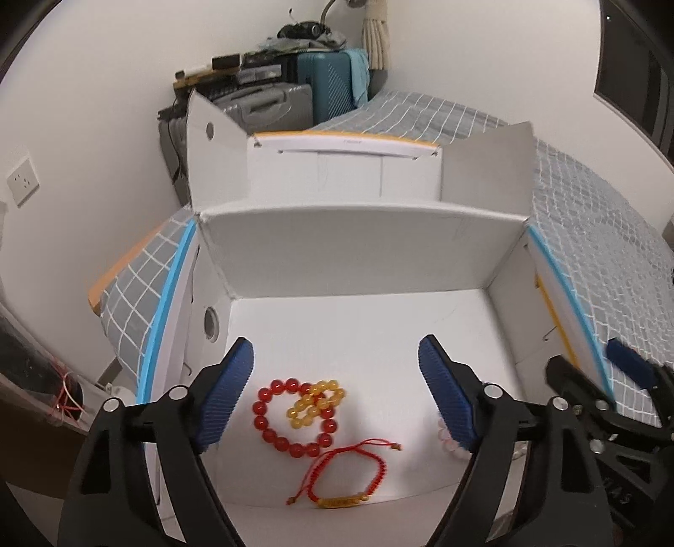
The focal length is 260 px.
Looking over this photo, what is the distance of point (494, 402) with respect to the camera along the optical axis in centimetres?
6.2

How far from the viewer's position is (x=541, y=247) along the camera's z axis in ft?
0.657

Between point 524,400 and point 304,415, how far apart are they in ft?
0.784

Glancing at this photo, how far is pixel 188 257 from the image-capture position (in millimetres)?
173

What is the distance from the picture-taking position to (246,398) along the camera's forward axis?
212mm

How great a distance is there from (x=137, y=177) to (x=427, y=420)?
863 millimetres

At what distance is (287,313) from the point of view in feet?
0.897

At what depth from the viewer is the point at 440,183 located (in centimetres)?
42.3

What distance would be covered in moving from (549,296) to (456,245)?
114 millimetres

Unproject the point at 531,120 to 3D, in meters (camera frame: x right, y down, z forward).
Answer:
(0.842, -0.670, 0.716)

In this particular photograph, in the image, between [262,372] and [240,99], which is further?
[240,99]

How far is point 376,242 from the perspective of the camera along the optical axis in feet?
0.768

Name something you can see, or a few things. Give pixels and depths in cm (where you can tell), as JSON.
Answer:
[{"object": "red cord bracelet", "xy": [345, 476]}, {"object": "red bead bracelet", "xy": [269, 424]}, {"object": "white cardboard box", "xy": [338, 261], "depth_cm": 24.8}, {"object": "yellow bead bracelet", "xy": [315, 404]}]

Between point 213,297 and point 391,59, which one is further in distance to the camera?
point 391,59

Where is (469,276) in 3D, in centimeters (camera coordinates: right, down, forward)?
(16.2, -0.1, 28.3)

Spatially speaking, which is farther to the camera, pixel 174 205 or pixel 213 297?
pixel 174 205

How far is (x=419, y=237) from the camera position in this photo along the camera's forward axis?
0.762ft

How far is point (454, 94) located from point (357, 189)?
0.922 meters
